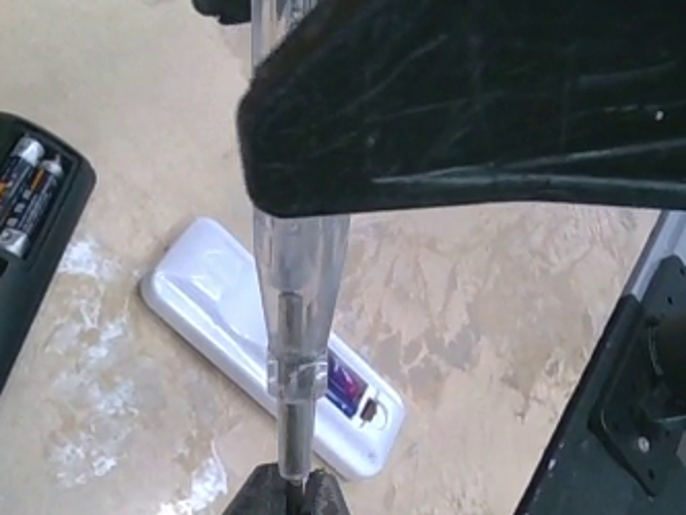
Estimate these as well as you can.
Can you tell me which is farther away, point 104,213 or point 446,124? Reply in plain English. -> From the camera's viewpoint, the farther of point 104,213 and point 446,124 is point 104,213.
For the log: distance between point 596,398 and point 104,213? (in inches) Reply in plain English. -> The distance of point 596,398 from point 104,213 is about 12.7 inches.
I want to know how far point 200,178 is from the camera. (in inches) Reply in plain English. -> Point 200,178 sits 14.5 inches from the camera.
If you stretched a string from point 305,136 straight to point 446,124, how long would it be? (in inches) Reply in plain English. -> Point 446,124 lies at a distance from point 305,136 of about 0.5 inches.
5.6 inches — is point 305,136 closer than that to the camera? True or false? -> true
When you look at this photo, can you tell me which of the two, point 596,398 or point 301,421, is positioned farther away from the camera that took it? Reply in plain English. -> Comparing how far point 596,398 and point 301,421 are from the camera, the farther is point 596,398.
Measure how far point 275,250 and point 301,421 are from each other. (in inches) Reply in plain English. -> Point 275,250 and point 301,421 are 1.1 inches apart.
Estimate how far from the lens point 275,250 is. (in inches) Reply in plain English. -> The estimated depth of point 275,250 from the camera is 3.9 inches.
